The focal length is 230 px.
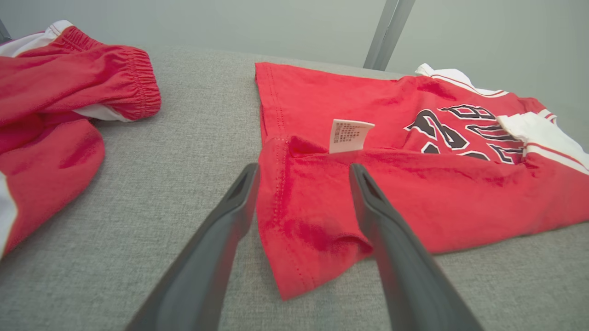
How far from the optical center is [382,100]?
255 millimetres

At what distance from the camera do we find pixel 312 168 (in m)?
0.159

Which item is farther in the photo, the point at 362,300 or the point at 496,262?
the point at 496,262

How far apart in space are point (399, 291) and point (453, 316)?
13mm

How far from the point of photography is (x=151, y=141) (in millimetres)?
174

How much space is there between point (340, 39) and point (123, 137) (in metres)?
0.595

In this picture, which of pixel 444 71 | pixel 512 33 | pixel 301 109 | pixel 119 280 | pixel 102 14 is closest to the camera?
pixel 119 280

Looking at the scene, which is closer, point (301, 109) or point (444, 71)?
point (301, 109)

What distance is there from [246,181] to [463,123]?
266 mm

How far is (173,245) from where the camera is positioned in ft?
0.413

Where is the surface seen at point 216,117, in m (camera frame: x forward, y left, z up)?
(0.204, 0.070, 0.037)

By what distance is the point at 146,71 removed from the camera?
0.585 feet

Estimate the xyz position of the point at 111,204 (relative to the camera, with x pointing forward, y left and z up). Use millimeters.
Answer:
(136, 114, -29)

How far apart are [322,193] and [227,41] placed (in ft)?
1.947

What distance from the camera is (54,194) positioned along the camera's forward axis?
117 mm

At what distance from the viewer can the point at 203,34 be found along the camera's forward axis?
22.87 inches

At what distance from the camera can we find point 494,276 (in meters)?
0.140
